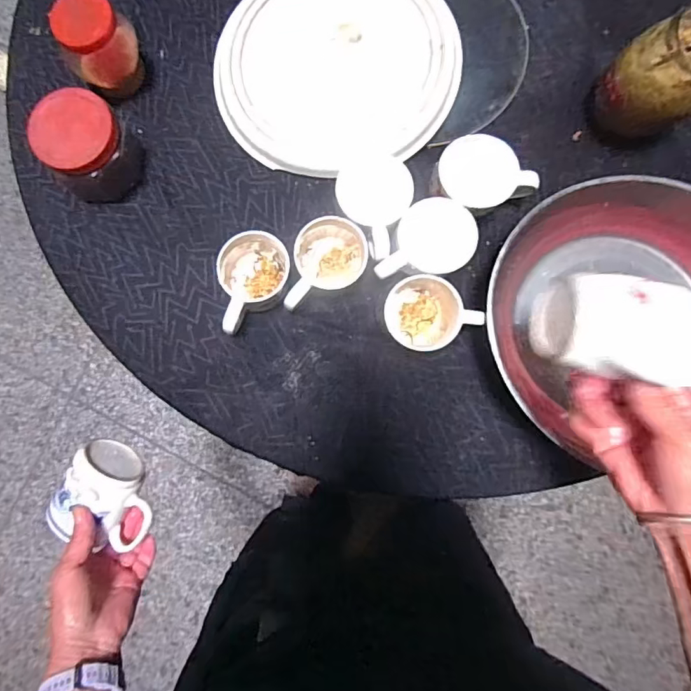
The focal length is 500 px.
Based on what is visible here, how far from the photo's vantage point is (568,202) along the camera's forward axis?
0.59 meters

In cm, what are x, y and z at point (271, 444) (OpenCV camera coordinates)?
(-9.2, 11.4, 60.6)

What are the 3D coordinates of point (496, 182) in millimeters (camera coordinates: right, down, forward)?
(160, -180, 555)

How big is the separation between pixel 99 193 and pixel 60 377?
2.609 ft

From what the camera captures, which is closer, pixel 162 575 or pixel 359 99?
pixel 359 99

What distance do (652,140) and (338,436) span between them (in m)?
0.52

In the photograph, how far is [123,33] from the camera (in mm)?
532

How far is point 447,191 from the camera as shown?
55.4 centimetres

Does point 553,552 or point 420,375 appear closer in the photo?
point 420,375

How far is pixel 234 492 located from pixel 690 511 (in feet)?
3.28

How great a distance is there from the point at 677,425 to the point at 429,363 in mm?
266

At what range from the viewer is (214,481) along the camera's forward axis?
122.9 cm

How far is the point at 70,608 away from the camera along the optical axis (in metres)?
0.45

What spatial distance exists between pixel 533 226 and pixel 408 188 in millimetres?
157

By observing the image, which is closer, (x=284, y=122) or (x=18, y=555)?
(x=284, y=122)

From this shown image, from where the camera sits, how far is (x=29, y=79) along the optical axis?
1.915 feet

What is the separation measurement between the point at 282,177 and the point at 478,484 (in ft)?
1.43

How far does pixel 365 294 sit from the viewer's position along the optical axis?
61.7 centimetres

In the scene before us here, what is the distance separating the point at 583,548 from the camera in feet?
4.24

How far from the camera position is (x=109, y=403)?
3.973 ft

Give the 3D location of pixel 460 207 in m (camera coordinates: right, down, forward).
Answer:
(0.122, -0.152, 0.552)
